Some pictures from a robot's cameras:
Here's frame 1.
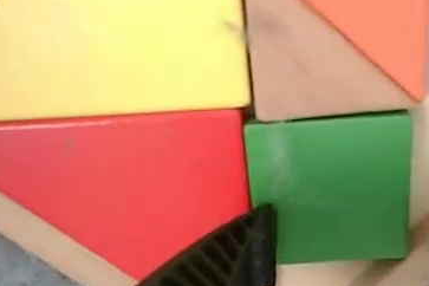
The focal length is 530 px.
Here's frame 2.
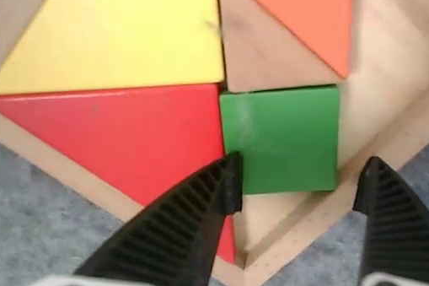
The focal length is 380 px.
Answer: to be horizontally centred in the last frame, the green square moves left.
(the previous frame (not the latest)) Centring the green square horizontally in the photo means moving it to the left.
